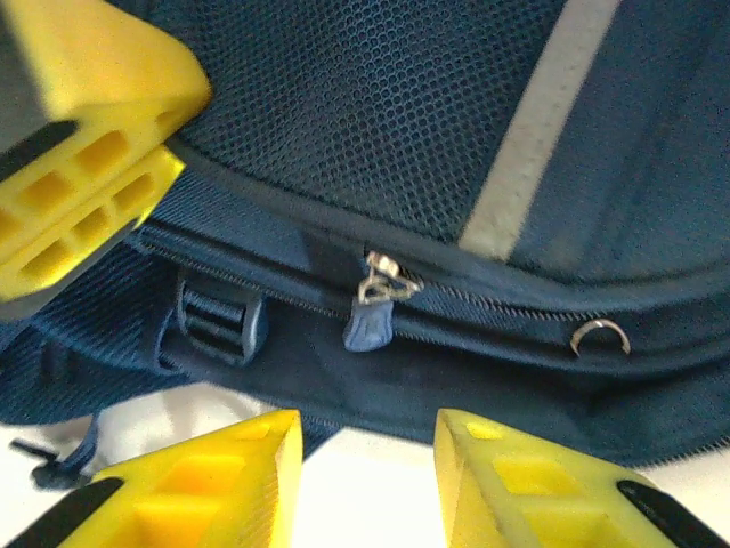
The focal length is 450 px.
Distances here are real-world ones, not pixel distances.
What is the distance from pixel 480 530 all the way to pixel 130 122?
0.091 m

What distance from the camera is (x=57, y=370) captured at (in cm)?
21.6

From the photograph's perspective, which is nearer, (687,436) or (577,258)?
(577,258)

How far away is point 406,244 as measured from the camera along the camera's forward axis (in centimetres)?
8.7

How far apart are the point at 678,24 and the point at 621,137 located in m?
0.024

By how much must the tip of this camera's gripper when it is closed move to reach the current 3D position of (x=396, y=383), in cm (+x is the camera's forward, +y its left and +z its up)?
(5.3, -1.0, -0.2)

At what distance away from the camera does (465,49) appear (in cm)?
9.0

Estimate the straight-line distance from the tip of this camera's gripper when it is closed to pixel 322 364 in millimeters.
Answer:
64

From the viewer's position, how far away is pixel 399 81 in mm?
90

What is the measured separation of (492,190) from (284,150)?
4.3cm

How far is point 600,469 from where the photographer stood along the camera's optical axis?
0.067 meters

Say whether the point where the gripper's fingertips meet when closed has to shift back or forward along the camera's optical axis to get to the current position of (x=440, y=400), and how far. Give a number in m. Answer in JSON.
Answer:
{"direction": "forward", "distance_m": 0.048}

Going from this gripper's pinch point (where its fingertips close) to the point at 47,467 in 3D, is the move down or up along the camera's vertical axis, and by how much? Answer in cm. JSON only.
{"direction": "down", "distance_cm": 6.4}

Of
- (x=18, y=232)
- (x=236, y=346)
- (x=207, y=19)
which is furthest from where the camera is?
(x=236, y=346)

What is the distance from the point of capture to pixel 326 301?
0.412 ft

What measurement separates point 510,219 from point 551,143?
0.016m

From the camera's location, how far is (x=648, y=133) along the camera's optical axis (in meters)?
0.083

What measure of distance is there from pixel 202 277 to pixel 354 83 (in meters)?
0.084

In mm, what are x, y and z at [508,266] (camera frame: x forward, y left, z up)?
(83, -27, 1)

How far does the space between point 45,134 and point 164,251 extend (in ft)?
0.219

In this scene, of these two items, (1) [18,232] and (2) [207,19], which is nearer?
(1) [18,232]

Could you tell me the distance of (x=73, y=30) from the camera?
0.255ft

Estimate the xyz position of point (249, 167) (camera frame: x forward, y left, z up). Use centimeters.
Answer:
(9.5, 2.4, 2.3)

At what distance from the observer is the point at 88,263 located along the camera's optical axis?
10.8 centimetres

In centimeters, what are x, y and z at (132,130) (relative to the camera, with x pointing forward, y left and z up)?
(8.6, 4.5, 2.8)

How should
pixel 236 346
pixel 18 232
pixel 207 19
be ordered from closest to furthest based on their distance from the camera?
pixel 18 232
pixel 207 19
pixel 236 346

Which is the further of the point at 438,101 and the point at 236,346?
the point at 236,346
